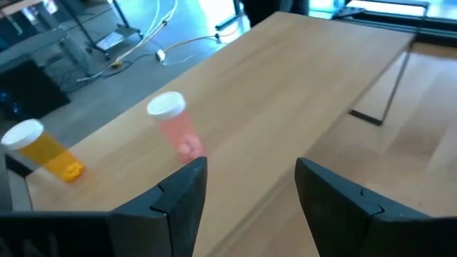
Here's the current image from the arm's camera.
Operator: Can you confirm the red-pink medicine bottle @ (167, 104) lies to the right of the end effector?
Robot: No
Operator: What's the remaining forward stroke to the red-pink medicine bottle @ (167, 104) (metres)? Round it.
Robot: In the gripper's forward direction, the gap from the tips to the red-pink medicine bottle @ (167, 104) measures 0.07 m.
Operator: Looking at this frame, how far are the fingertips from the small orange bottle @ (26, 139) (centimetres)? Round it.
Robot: The gap from the gripper tips to the small orange bottle @ (26, 139) is around 18 cm.
